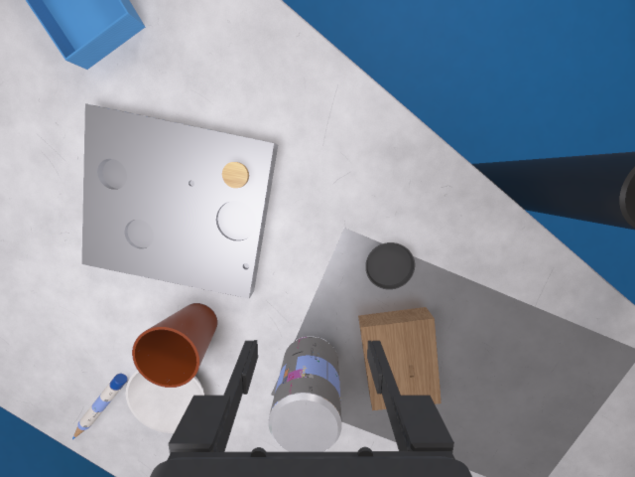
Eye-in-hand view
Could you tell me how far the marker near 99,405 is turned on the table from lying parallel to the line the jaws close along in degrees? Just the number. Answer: 50
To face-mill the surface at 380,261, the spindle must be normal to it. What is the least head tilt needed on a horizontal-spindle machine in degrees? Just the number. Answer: 90
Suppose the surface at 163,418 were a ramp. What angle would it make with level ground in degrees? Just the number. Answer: 48
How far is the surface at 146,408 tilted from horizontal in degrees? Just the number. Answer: 49
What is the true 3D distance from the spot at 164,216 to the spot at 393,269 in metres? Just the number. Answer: 0.28
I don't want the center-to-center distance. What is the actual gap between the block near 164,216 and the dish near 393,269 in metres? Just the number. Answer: 0.13
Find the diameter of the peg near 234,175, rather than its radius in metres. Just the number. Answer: 0.03
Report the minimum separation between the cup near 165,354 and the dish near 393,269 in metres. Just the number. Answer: 0.20
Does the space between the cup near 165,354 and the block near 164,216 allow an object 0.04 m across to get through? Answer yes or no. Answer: No.
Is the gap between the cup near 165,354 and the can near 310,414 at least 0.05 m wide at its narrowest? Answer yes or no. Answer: Yes.
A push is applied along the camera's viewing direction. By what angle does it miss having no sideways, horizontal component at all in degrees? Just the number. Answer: 13
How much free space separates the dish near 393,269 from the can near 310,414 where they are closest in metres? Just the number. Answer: 0.10
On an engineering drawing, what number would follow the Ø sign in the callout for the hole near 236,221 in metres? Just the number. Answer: 0.05
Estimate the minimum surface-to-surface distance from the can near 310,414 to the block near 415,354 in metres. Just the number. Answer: 0.03
